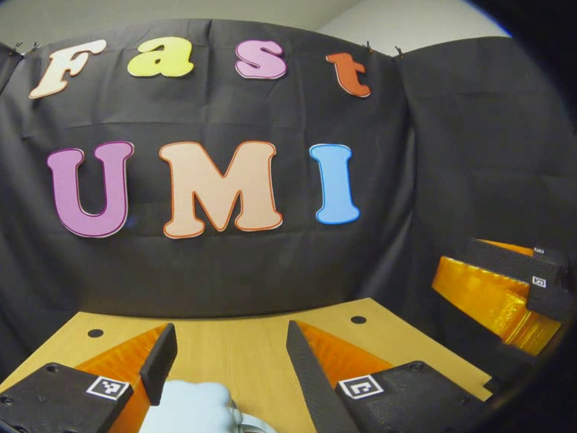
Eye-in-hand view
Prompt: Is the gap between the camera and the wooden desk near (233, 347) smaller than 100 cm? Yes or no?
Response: Yes.

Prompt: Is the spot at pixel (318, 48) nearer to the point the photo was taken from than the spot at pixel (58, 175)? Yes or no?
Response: No.

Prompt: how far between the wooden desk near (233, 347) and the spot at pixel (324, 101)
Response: 87.8 cm.

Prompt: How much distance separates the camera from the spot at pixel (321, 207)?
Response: 77.2 cm.

